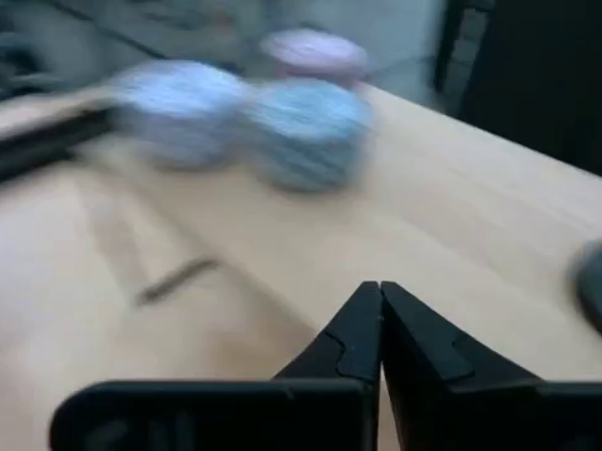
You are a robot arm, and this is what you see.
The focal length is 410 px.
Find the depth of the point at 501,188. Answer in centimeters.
22 centimeters.
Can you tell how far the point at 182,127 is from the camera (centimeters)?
20 centimeters.
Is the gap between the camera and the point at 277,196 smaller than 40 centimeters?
Yep.
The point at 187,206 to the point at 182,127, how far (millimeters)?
39 millimeters.
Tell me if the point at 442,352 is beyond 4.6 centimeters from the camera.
Yep.
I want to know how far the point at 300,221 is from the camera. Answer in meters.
0.20 meters.
